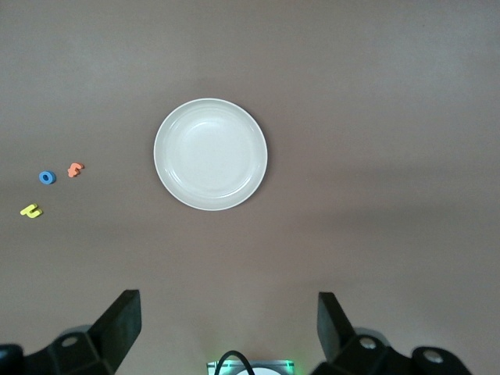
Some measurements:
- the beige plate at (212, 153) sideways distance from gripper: Left by 5.7 cm
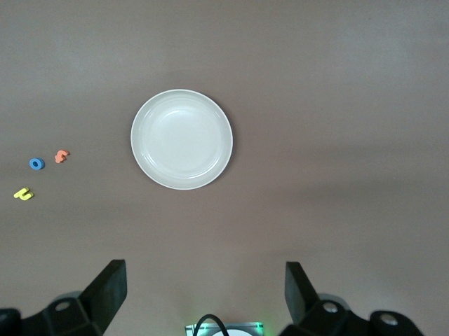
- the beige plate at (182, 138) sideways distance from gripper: Left by 7.3 cm
